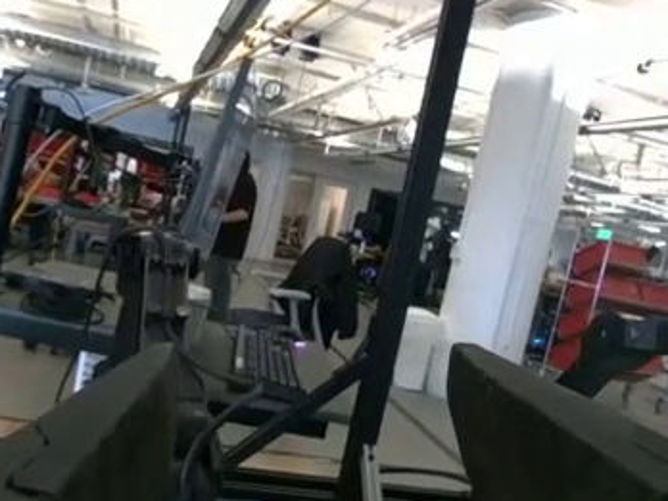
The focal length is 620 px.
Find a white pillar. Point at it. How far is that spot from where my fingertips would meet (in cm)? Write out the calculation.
Where the fingertips would meet: at (316, 370), depth ≈ 11.0 cm
White pillar: at (542, 93), depth ≈ 399.8 cm
Ahead = object depth - fingertip depth = 399.8 - 11.0 = 388.8 cm
Right of the fingertips ≈ 182.1 cm
Down from the fingertips ≈ -111.0 cm
Straight-line distance = sqrt(ahead^2 + right^2 + down^2) = sqrt(388.8^2 + 182.1^2 + (-111.0)^2) = 443.4 cm
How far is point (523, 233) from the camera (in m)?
4.005
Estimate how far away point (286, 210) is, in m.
5.393
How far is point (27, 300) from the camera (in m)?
1.195
